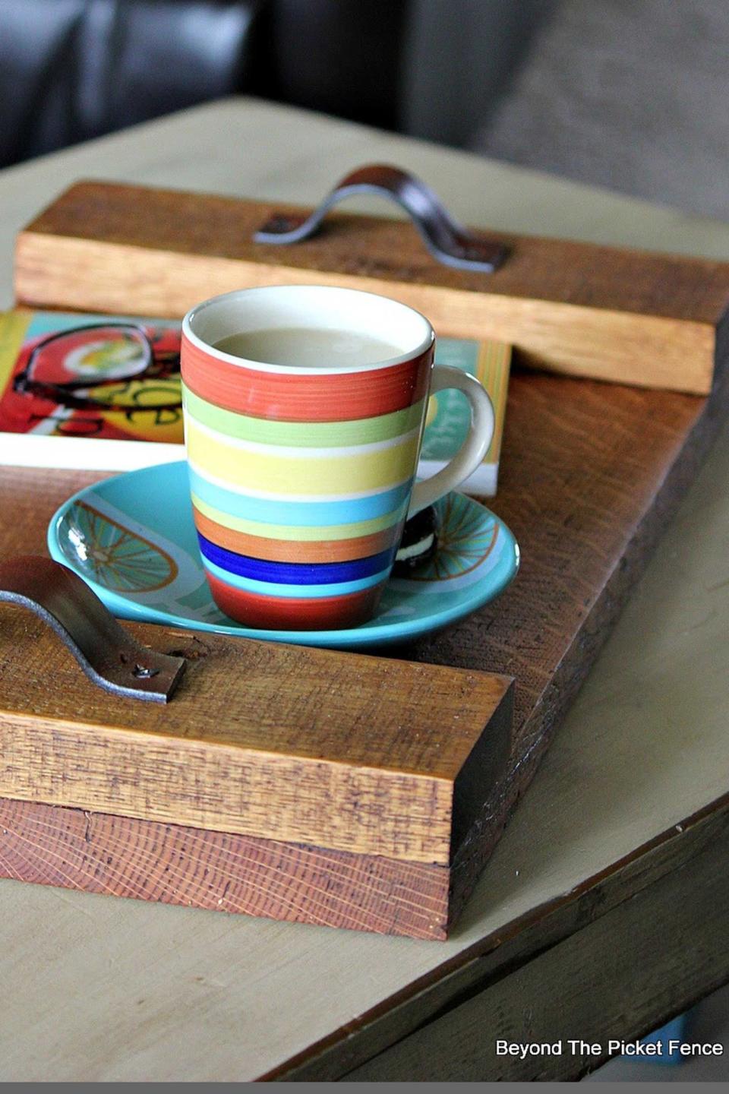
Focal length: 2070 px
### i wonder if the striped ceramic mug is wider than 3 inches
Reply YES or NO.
YES

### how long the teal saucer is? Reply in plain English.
I make the teal saucer about 7 inches.

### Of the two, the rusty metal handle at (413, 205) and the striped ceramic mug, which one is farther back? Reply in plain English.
The rusty metal handle, by depth.

